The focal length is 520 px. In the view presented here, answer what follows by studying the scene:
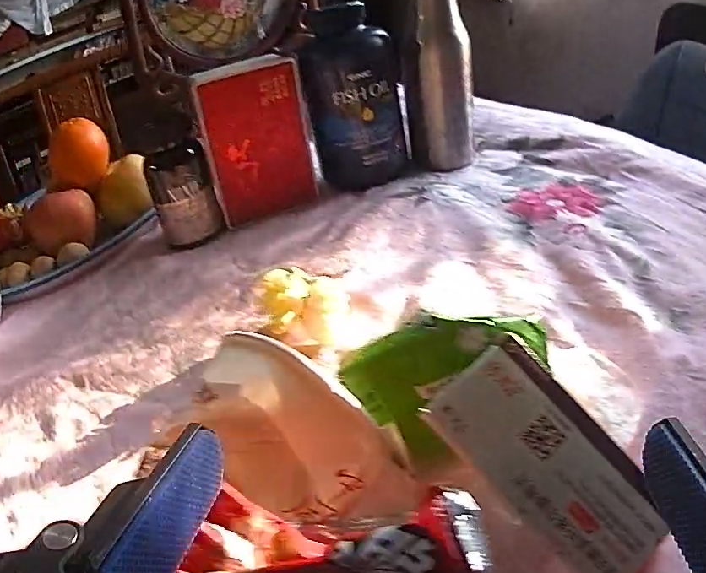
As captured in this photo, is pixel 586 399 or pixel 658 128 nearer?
pixel 586 399

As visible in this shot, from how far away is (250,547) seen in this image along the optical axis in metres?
0.130

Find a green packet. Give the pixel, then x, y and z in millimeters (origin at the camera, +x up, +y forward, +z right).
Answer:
[433,374], at (-34, 195, 30)

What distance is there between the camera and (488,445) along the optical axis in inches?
6.74

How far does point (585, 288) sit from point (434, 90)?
27.3 cm

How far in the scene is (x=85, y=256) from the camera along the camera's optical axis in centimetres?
45.5

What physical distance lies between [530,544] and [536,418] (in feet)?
0.187

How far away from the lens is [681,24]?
91.1 cm

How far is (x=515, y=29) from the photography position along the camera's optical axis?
138.9 cm

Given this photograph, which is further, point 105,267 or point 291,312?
point 105,267

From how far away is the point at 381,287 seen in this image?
1.176 feet

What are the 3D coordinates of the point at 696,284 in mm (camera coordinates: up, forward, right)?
(1, 289, 225)

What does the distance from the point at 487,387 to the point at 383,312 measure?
0.527ft

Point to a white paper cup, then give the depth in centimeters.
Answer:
(298, 424), 18.4 centimeters

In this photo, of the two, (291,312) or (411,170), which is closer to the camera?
(291,312)

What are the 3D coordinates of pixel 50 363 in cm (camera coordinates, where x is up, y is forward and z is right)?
(-5.8, 35.1, -23.7)

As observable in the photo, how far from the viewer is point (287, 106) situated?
0.456m

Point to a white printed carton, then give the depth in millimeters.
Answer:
[551, 467], 167 millimeters

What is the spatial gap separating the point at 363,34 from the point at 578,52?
1.080 m

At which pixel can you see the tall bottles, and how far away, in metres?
(437, 70), 0.477 metres

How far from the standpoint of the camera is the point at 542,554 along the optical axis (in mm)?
177
